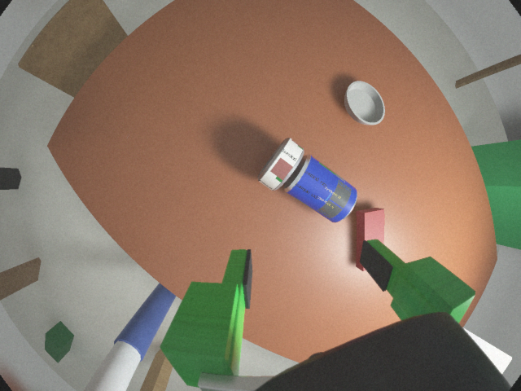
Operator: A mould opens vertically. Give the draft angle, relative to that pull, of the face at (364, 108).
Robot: 90°
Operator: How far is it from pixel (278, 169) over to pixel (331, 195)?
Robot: 3.7 inches
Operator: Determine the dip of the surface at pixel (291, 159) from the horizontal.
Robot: 7°
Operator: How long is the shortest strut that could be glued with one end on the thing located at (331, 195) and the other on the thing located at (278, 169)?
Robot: 0.3 inches
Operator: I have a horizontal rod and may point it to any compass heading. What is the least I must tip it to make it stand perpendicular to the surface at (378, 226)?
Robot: 90°
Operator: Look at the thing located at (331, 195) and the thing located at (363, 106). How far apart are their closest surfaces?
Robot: 5.2 inches
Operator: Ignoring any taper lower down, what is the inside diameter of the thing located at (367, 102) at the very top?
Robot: 3.7 inches
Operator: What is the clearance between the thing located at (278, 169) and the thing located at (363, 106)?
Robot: 5.8 inches
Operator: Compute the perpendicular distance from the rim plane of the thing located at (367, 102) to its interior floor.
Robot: 0.8 inches
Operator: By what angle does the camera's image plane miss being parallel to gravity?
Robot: 84°
